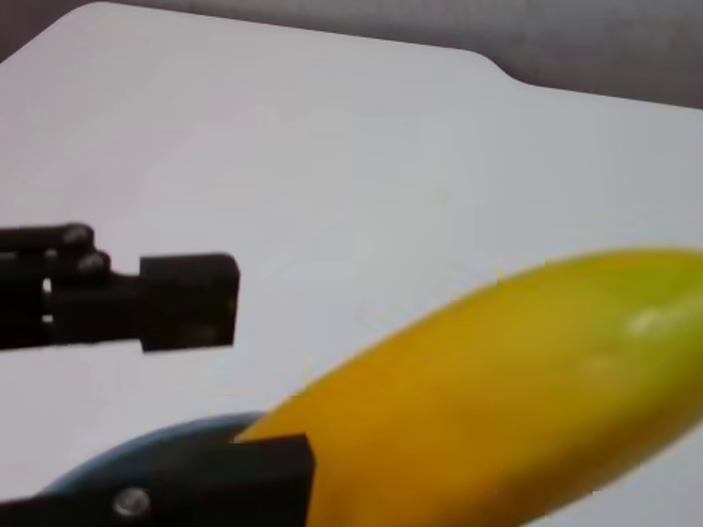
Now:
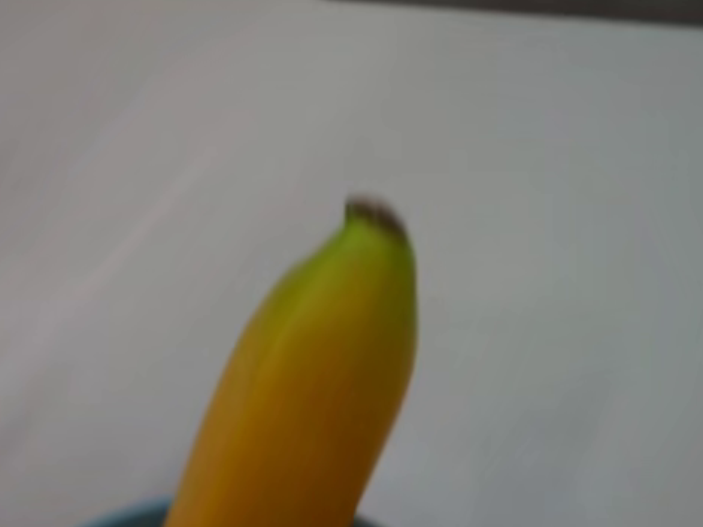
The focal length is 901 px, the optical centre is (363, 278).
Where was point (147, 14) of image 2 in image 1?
[340, 92]
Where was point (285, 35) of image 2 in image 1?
[484, 124]
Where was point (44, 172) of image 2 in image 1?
[247, 267]
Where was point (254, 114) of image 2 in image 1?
[455, 216]
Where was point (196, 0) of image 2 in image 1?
[389, 79]
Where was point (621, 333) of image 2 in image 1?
out of view
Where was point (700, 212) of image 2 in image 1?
out of view
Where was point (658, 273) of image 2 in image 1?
out of view
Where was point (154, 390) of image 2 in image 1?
hidden
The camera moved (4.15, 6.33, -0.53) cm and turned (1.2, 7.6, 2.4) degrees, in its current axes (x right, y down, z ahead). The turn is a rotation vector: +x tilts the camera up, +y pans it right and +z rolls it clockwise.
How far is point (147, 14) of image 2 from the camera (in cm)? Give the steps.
Same point in image 1: (340, 92)
Lens distortion: small
With the camera's turn undone = (340, 92) rotated by (-1.2, -7.6, -2.4) degrees = (212, 113)
Parallax in y = 113 − 14 = 99 px
Pixels from centre = 113 − 278 = -165 px
Depth = (focal length × move down − pixels from centre × move ahead) ÷ parallax = (901 × 6.33 − (-165) × (-0.53)) ÷ 99 = (5703.33 − 87.45) ÷ 99 = 5615.88 ÷ 99 = 56.7 cm
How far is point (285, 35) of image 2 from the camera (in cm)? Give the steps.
Same point in image 1: (484, 124)
Lens distortion: small
With the camera's turn undone = (484, 124) rotated by (-1.2, -7.6, -2.4) degrees = (358, 142)
Parallax in y = 142 − 35 = 107 px
Pixels from centre = 142 − 278 = -136 px
Depth = (focal length × move down − pixels from centre × move ahead) ÷ parallax = (901 × 6.33 − (-136) × (-0.53)) ÷ 107 = (5703.33 − 72.08) ÷ 107 = 5631.25 ÷ 107 = 52.6 cm
